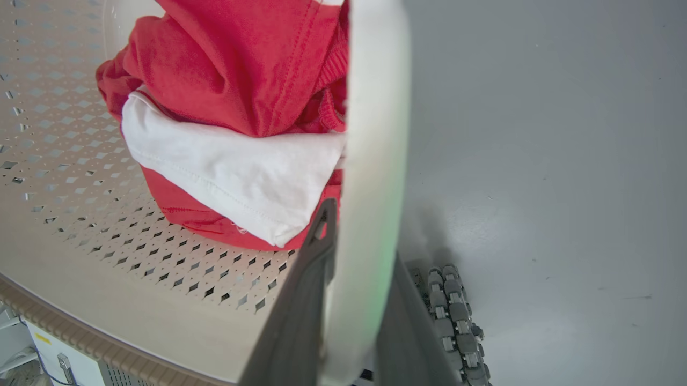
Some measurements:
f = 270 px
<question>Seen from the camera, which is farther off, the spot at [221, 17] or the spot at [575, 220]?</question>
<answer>the spot at [575, 220]</answer>
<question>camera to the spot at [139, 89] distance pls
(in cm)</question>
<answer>~16.6 centimetres</answer>
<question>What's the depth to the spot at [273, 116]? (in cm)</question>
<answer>~16.7 centimetres</answer>
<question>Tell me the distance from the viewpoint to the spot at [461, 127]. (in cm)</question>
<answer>~37.9 centimetres</answer>
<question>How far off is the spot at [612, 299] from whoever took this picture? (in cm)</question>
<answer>~38.1 centimetres</answer>
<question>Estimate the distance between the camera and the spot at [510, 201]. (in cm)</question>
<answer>~38.5 centimetres</answer>
